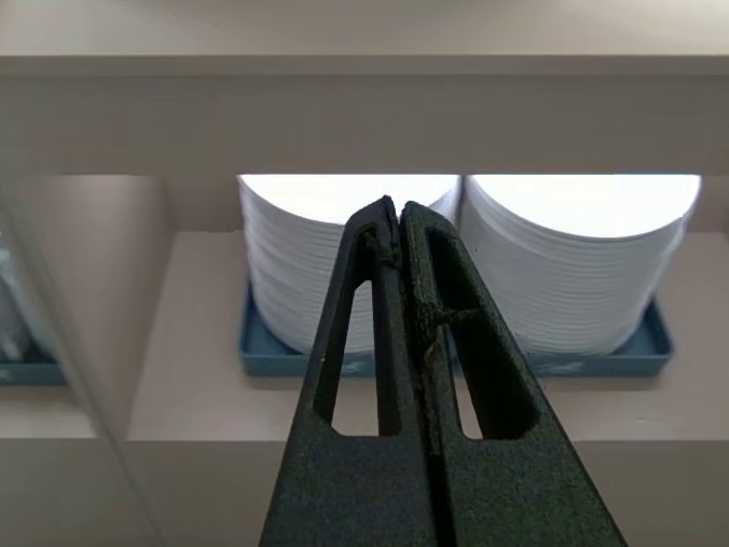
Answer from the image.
From where the picture was taken, the spot at (274,251) is about 76.8 cm away.
From where the picture was taken, the spot at (684,510) is about 97.6 cm away.
The camera sees the spot at (348,159) at a depth of 50.5 cm.
The distance from the camera to the spot at (436,154) comes out to 50.5 cm.
In the comparison between the spot at (604,273) and the spot at (123,103), the closer to the camera is the spot at (123,103).
The distance between the lens and the spot at (666,85) is 46.6 cm.
As the crow flies, the spot at (604,273) to the spot at (684,510) is 42.2 cm.
